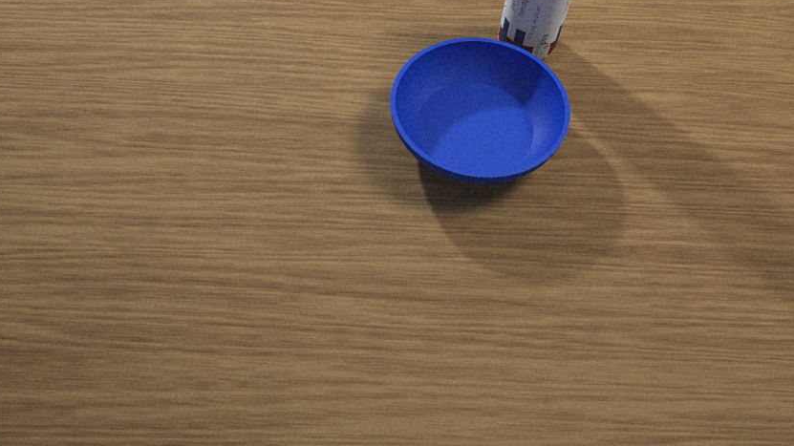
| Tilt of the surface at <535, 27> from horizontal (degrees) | 90° |
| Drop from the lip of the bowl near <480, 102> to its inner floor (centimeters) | 3.1 centimeters |
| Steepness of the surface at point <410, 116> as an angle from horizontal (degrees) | 43° |
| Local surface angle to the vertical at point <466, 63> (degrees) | 37° |
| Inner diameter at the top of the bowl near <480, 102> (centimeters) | 13.4 centimeters |
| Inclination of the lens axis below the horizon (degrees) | 60° |
